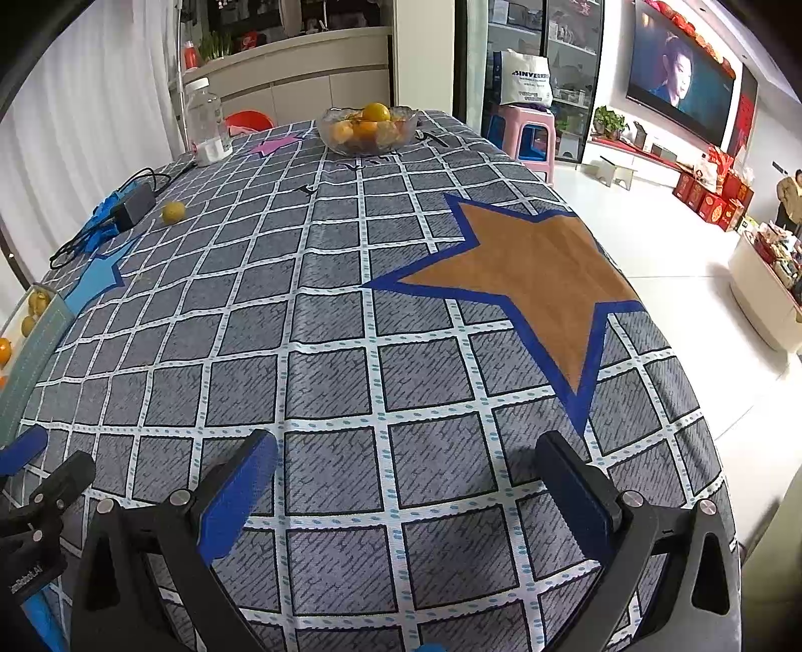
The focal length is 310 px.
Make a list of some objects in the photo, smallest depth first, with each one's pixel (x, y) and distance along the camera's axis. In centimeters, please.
yellow-green fruit: [174, 212], 23.6 cm
orange fruit: [342, 131], 28.6 cm
glass fruit bowl: [345, 131], 28.6 cm
orange fruit: [363, 130], 28.8 cm
orange fruit: [376, 112], 30.3 cm
clear plastic bottle: [208, 136], 34.5 cm
red chair: [257, 121], 96.9 cm
pink plastic stool: [516, 119], 118.8 cm
green potted plant: [607, 123], 153.1 cm

